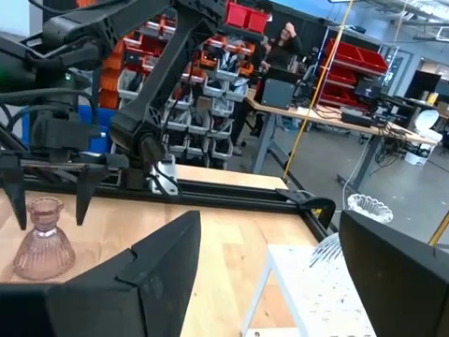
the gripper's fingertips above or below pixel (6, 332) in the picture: above
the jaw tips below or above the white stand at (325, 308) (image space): above
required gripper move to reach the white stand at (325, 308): 6.4 centimetres to the right, 14.8 centimetres down, 10.7 centimetres forward
